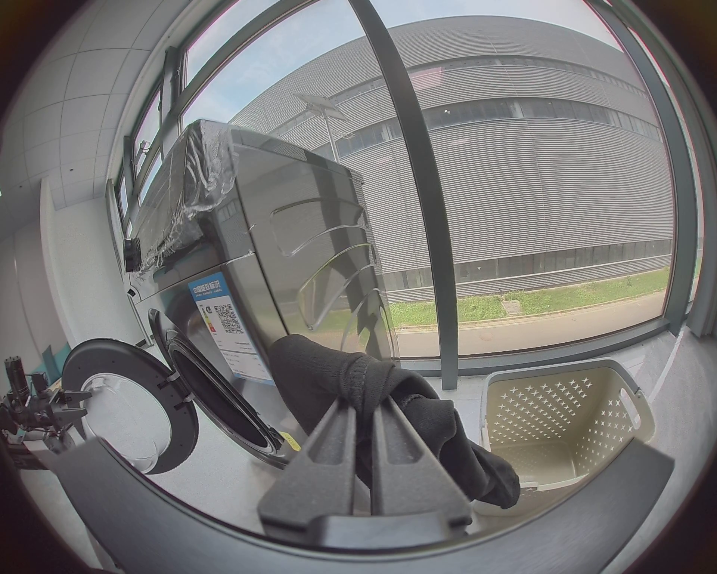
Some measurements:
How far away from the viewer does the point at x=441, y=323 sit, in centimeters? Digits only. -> 62.9
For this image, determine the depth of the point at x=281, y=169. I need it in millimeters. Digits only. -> 182
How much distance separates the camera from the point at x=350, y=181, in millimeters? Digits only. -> 373
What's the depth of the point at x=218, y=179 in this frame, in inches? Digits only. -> 4.5
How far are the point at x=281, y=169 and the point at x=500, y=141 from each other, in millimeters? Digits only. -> 695
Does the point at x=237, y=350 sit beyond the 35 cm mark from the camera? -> No
